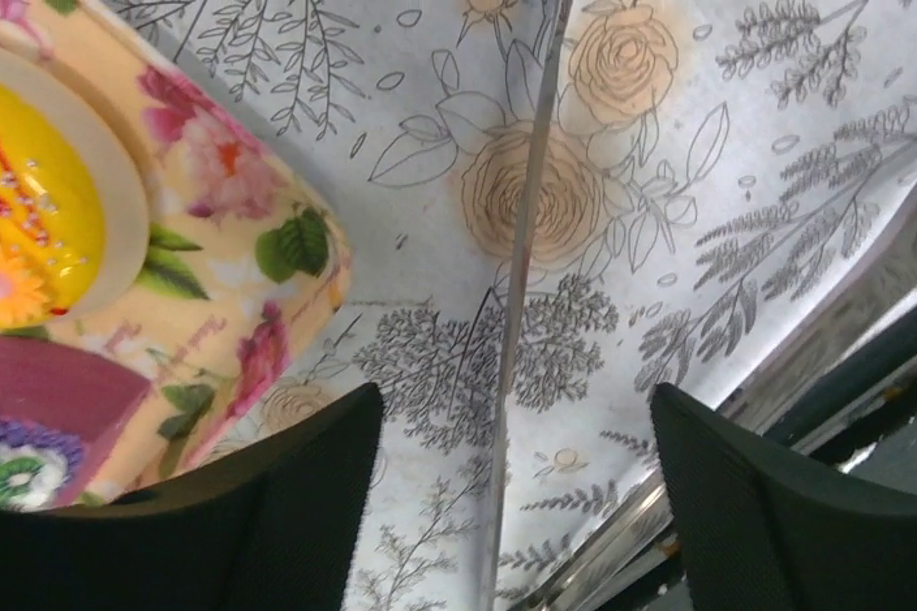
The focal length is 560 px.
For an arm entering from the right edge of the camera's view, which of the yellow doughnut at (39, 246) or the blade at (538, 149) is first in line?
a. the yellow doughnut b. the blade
b. the blade
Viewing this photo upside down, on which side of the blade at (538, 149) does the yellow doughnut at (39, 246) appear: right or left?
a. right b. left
a. right
